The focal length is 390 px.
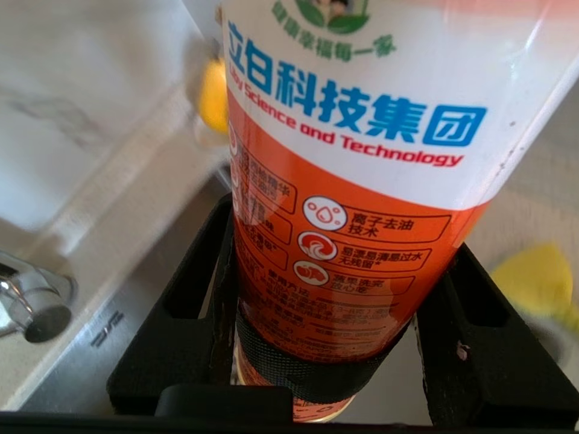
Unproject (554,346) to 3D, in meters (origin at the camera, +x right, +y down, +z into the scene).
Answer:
(0.199, 0.097, 0.292)

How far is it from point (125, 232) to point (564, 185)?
1.527 ft

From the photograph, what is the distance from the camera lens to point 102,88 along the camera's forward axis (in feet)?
1.496

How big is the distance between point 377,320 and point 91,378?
0.510 metres

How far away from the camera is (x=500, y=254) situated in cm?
32.7

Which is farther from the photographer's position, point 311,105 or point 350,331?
point 350,331

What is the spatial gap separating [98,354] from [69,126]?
0.271m

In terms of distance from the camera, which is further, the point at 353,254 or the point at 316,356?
the point at 316,356

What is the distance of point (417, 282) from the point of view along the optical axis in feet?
0.223

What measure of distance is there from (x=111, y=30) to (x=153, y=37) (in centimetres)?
5.4

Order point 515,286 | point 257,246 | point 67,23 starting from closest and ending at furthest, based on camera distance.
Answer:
point 257,246, point 515,286, point 67,23

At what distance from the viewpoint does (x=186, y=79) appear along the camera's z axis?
1.764 feet

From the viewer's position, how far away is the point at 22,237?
445 millimetres

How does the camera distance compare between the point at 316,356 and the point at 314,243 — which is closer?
the point at 314,243

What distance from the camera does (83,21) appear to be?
0.415m

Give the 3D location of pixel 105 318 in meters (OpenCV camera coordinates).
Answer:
(-0.220, 0.122, 0.462)

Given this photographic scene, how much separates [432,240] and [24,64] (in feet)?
1.521

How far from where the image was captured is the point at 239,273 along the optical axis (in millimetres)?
84

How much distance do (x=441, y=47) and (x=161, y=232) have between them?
47.5cm

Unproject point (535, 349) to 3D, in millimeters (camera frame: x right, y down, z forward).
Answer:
(40, 22, 64)

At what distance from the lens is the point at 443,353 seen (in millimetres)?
72

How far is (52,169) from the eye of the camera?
0.446 meters

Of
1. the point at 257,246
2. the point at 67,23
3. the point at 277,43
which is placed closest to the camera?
the point at 277,43
